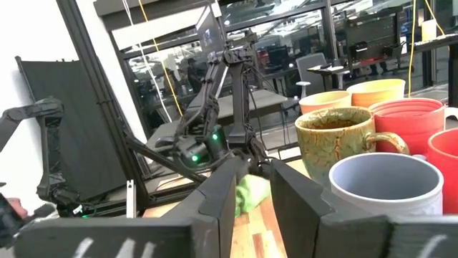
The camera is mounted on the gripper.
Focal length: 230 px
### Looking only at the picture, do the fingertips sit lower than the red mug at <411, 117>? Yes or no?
Yes.

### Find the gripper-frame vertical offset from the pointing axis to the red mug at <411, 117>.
Down 0.032 meters.

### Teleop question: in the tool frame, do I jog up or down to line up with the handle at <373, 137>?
Down.

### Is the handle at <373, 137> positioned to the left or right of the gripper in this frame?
Right.

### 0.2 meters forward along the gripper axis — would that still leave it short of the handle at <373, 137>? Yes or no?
No.

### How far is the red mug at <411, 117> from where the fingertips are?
0.278 meters.

